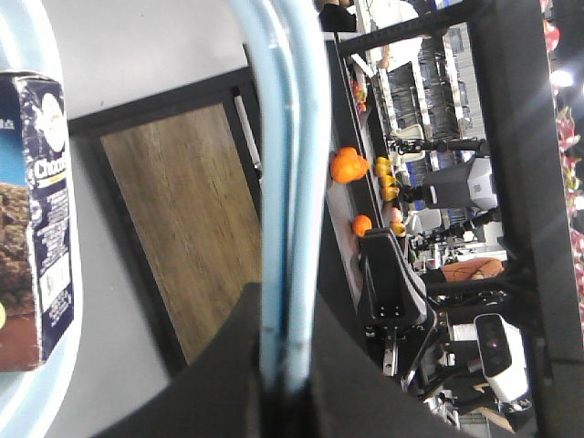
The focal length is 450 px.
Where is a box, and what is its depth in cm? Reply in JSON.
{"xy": [35, 255], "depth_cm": 22.1}
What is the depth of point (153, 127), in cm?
120.2
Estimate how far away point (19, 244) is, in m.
0.214
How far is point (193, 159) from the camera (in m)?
1.165
